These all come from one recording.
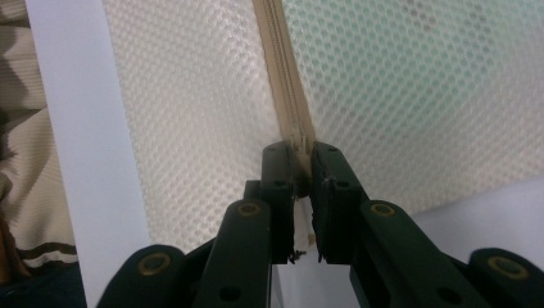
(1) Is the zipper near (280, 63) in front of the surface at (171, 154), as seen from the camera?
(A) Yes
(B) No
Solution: (A)
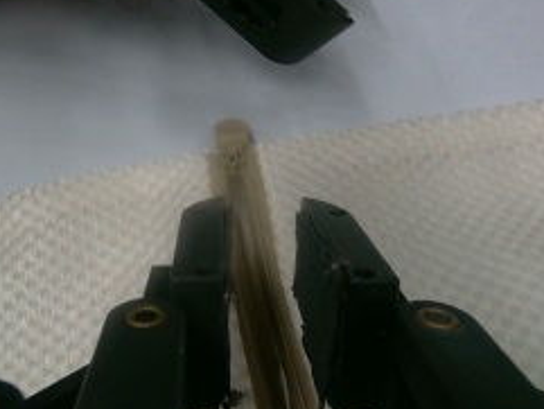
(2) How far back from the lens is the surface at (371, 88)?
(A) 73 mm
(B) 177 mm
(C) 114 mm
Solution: (B)
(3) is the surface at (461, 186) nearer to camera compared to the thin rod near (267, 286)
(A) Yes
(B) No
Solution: (B)
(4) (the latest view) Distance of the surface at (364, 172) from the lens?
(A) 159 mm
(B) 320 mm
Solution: (A)
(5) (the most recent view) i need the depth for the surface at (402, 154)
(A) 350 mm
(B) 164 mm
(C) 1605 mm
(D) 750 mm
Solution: (B)
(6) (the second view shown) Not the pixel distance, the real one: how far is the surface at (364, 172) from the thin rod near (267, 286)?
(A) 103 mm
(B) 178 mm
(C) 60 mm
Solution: (C)
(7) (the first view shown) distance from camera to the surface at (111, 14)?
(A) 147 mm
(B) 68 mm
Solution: (A)
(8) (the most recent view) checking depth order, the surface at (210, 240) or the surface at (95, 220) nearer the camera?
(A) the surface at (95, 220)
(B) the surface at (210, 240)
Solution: (B)
